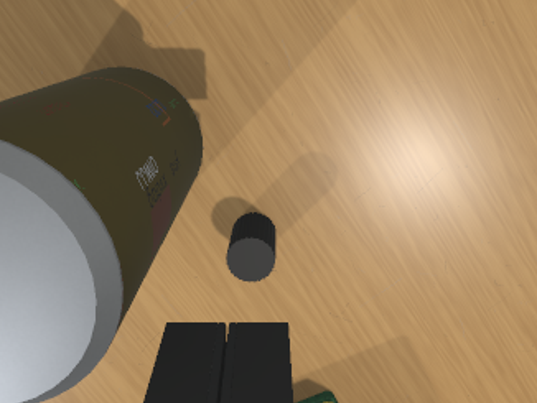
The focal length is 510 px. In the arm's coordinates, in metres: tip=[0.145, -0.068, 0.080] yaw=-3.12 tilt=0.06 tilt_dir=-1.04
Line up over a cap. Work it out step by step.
Cap: at (252, 247)
Going straight down, the gripper lands at: (251, 207)
Offset right in the picture ≈ 0.002 m
Offset up in the picture ≈ -0.007 m
Picture right, in the arm's axes = (cos(yaw), sin(yaw)) = (cos(-3.12), sin(-3.12)) = (-1.000, -0.022)
Picture up, in the arm's axes = (-sin(yaw), cos(yaw)) = (0.022, -1.000)
Move = offset right · picture right + offset up · picture up = 0.002 · (-1.000, -0.022) + (-0.007) · (0.022, -1.000) = (-0.002, 0.007) m
New position = tip + move = (0.145, -0.068) + (-0.002, 0.007) = (0.143, -0.061) m
Length of the move = √((-0.002)² + 0.007²) = 0.007 m
Lined up before moving (within 0.02 m)? 0.007 < 0.02, so yes
